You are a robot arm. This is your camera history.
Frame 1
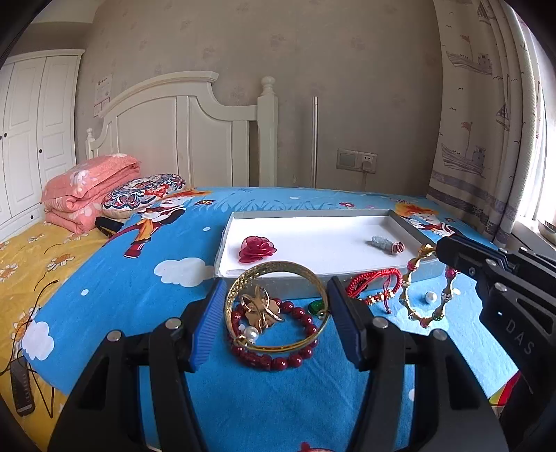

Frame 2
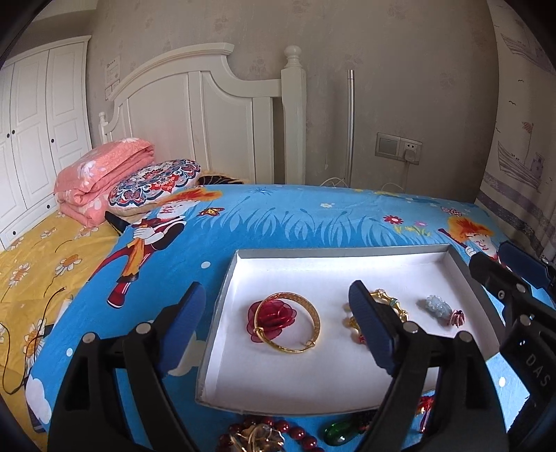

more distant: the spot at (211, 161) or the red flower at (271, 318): The spot at (211, 161).
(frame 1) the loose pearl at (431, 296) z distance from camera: 7.4 in.
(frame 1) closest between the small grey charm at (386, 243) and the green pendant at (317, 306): The green pendant.
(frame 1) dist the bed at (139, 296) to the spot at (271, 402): 7.2 in.
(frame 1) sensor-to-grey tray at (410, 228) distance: 12.2 in.
